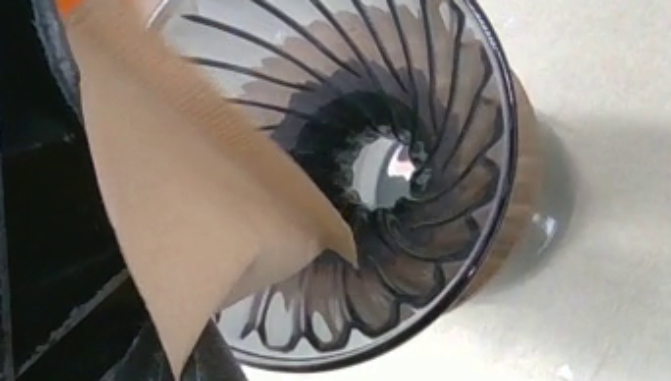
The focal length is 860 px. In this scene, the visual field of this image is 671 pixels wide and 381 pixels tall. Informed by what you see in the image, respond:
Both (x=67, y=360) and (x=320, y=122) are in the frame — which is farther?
(x=320, y=122)

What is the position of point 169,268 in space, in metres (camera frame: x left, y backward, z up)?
(0.026, -0.130, -0.012)

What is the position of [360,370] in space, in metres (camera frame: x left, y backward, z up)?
(-0.010, -0.410, -0.086)

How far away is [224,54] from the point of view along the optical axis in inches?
9.59

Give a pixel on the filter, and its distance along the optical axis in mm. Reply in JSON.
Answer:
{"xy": [195, 203], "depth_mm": 140}

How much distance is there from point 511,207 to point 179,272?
10.7 centimetres

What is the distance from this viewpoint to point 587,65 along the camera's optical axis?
0.38 meters

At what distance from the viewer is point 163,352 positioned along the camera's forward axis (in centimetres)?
11.9

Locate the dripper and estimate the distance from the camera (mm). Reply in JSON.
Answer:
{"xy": [361, 173], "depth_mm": 284}

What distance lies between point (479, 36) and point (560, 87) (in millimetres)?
200

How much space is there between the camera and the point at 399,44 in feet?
0.77

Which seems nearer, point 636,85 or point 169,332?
point 169,332

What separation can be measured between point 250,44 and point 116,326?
0.367 feet

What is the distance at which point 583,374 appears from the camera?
1.230 feet

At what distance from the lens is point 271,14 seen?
0.774ft

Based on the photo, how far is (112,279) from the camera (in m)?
0.15

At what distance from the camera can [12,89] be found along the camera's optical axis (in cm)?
11.3

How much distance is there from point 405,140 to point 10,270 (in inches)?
6.31
